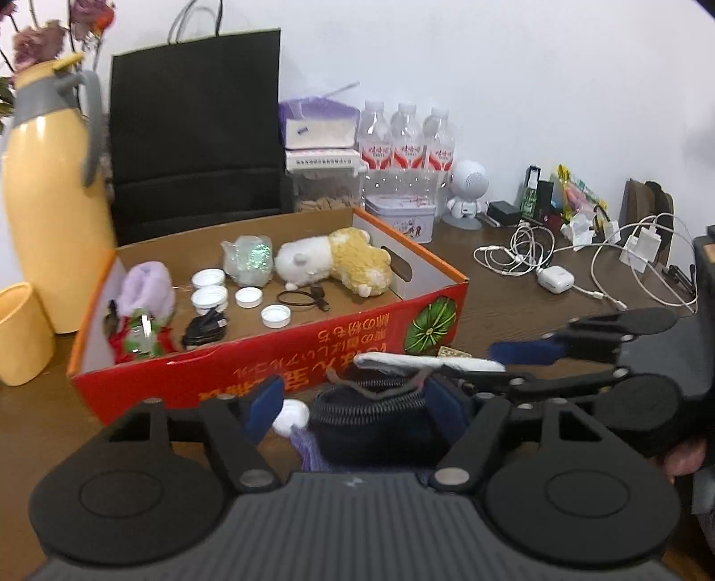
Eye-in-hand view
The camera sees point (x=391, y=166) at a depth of 53.7 centimetres.
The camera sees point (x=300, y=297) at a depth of 37.5 centimetres.
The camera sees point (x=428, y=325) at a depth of 28.7 centimetres.
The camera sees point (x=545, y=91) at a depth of 56.4 centimetres.
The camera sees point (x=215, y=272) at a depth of 38.0 centimetres.
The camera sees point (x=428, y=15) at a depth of 43.3 centimetres.
